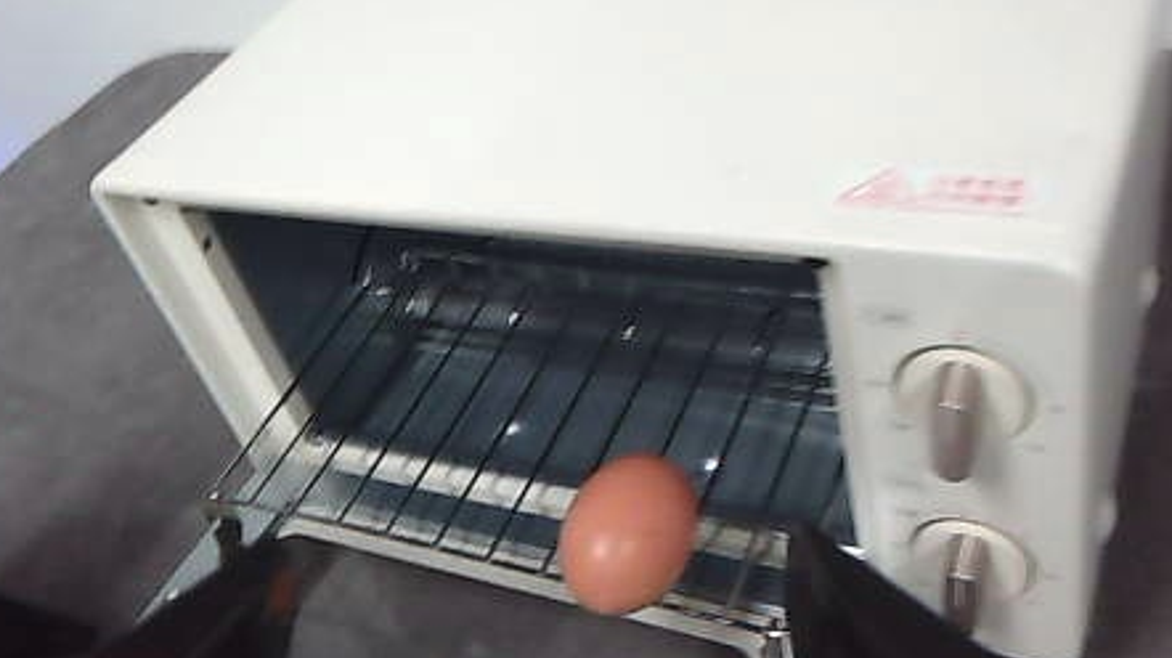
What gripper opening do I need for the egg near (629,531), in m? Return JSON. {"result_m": 0.046}
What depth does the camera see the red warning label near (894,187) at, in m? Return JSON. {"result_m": 0.340}
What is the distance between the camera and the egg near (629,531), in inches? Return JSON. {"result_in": 16.3}
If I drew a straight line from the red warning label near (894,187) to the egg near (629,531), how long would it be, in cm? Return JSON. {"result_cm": 15.2}
